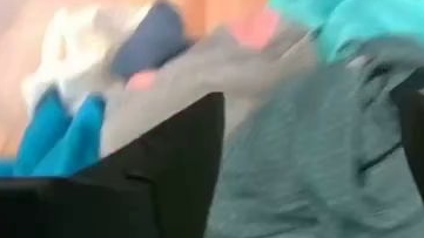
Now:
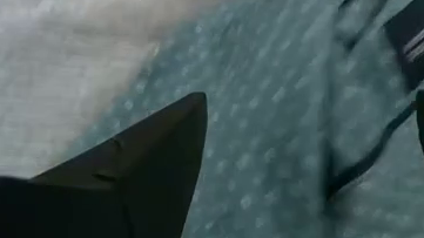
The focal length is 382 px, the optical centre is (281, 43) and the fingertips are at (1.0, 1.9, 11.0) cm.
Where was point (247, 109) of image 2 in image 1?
[312, 137]
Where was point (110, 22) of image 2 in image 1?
[234, 87]
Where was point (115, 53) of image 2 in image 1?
[238, 104]
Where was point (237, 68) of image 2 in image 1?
[306, 115]
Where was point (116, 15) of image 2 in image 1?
[236, 83]
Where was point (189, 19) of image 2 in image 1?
[276, 87]
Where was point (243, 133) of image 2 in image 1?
[314, 153]
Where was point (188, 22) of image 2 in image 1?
[276, 89]
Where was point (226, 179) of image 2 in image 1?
[301, 176]
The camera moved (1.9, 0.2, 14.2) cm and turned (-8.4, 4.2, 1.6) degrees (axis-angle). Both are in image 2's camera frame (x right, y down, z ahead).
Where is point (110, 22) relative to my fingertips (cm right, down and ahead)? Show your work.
In image 1: (234, 87)
Lens distortion: small
With the camera's turn undone = (234, 87) rotated by (8.4, -4.2, -1.6) degrees = (206, 33)
Shift in x = 206 − 110 = 96 px
Pixels from centre = 206 − 281 = -75 px
Depth = (focal length × move right − pixels from centre × move ahead) / shift = (382 × 1.9 − (-75) × 14.2) / 96 = (725.8 − (-1065)) / 96 = 1790.8 / 96 = 18.7 cm
Right of the camera = (x − centre x) × depth / focal length = (110 − 281) × 18.7 / 382 = -8.4 cm
Down from the camera = (y − centre y) × depth / focal length = (22 − 43) × 18.7 / 382 = -1.0 cm
From the fingertips = (right, down, depth) − fingertips = (-8.4, -1.0, 18.7) − (1.0, 1.9, 11.0) = (-9.4, -2.9, 7.7) cm
Between the fingers? no
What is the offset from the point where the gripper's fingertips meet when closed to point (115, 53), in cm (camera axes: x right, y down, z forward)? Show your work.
In image 1: (238, 104)
Lens distortion: small
With the camera's turn undone = (238, 104) rotated by (8.4, -4.2, -1.6) degrees = (211, 49)
Shift in x = 211 − 115 = 96 px
Pixels from centre = 211 − 281 = -70 px
Depth = (focal length × move right − pixels from centre × move ahead) / shift = (382 × 1.9 − (-70) × 14.2) / 96 = (725.8 − (-994)) / 96 = 1719.8 / 96 = 17.9 cm
Right of the camera = (x − centre x) × depth / focal length = (115 − 281) × 17.9 / 382 = -7.8 cm
Down from the camera = (y − centre y) × depth / focal length = (53 − 43) × 17.9 / 382 = 0.5 cm
From the fingertips = (right, down, depth) − fingertips = (-7.8, 0.5, 17.9) − (1.0, 1.9, 11.0) = (-8.8, -1.4, 6.9) cm
Between the fingers? no
